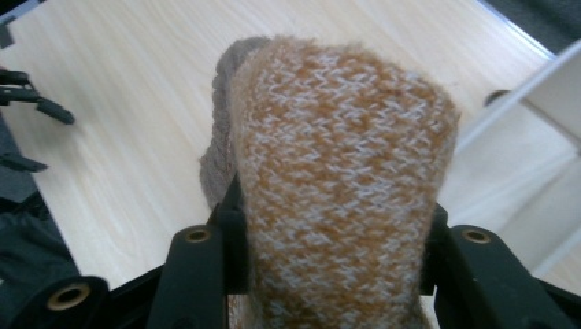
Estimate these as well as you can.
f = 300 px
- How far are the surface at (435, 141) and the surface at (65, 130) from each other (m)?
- 0.472 meters.
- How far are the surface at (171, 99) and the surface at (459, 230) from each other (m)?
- 0.390 meters.
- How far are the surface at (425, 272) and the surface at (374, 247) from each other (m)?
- 0.021 meters.
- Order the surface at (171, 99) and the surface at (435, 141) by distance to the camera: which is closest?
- The surface at (435, 141).
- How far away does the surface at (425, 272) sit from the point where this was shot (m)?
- 0.077 meters.
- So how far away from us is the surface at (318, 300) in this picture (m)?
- 0.070 meters.
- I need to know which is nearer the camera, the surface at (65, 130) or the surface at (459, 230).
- The surface at (459, 230).
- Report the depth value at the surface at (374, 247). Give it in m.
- 0.068 meters.
